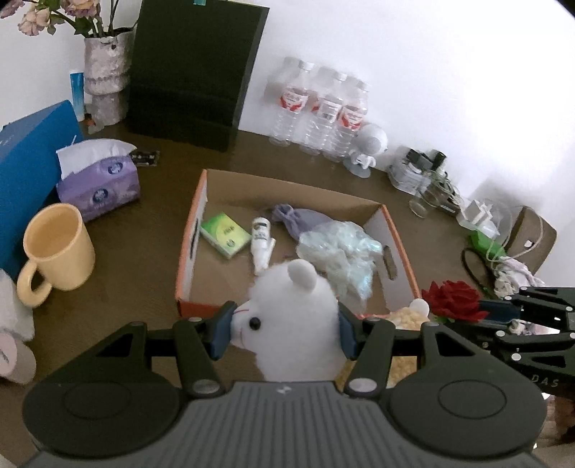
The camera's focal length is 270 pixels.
What distance is the spot at (210, 68) from the camera at?
a. 896 mm
b. 417 mm
=> b.
Please tell me the depth of the spot at (354, 147) as seen from the camera.
a. 1063 mm
b. 638 mm
=> b.
Let me know the depth of the spot at (408, 150).
a. 326 mm
b. 674 mm
=> b.
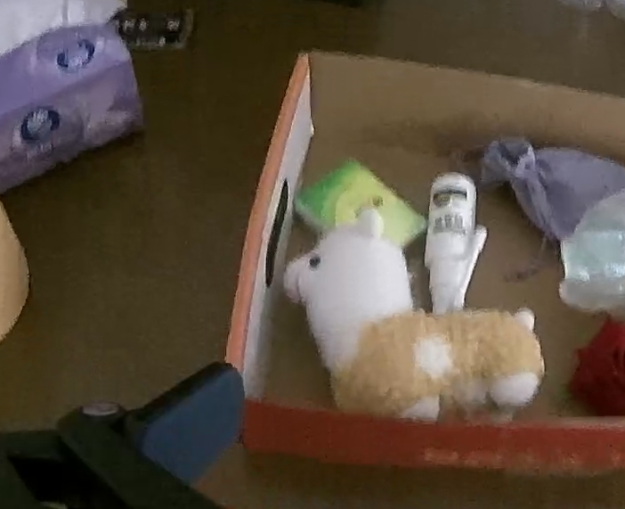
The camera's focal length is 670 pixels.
What distance is the spot at (47, 235) from the camera at?
a. 399 mm
b. 838 mm
=> a.
Please tell me the depth of the spot at (207, 243) as seen from the camera.
a. 62 mm
b. 215 mm
c. 116 mm
d. 401 mm
=> d.
Let me know the depth of the spot at (214, 495).
a. 312 mm
b. 607 mm
=> a.
